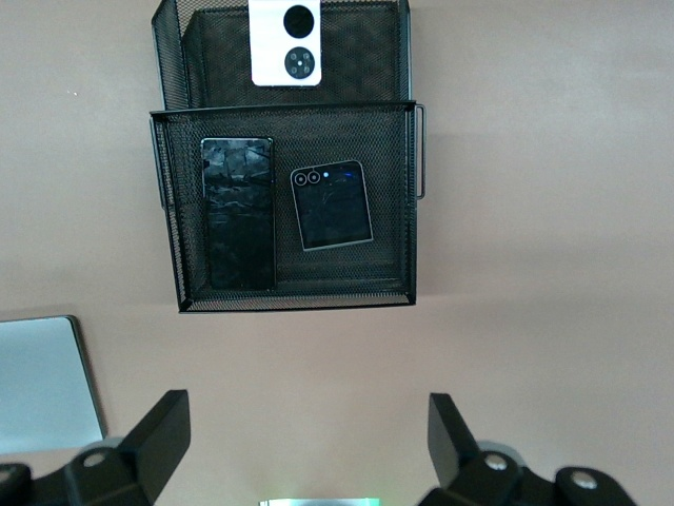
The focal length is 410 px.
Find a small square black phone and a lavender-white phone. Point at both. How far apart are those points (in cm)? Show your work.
Small square black phone: pixel (332, 206), depth ≈ 40.3 cm
Lavender-white phone: pixel (285, 43), depth ≈ 41.9 cm
Difference across the image ≈ 17.7 cm
Depth difference = 41.9 − 40.3 = 1.6 cm
Total distance = √(difference across the image² + depth difference²) = √(17.7² + 1.6²) = 17.8 cm
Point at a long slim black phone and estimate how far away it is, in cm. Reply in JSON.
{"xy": [239, 214], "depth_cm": 41.4}
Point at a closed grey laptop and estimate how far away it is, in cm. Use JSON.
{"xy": [42, 381], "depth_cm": 60.5}
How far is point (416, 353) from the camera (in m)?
0.59
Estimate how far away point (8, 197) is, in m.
0.55
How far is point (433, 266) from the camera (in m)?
0.56
